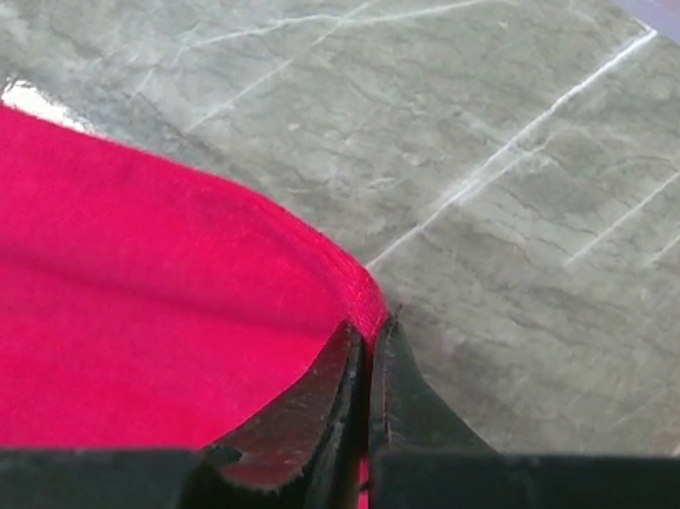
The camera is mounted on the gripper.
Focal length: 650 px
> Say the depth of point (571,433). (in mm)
Point (571,433) is at a depth of 207 mm.
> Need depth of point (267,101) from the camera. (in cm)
Looking through the camera, point (267,101) is about 22.9 cm away.
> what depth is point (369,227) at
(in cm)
The depth of point (369,227) is 22.1 cm.
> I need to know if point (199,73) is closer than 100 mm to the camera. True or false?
false
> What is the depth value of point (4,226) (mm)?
Point (4,226) is at a depth of 220 mm.
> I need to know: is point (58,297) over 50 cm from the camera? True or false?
false
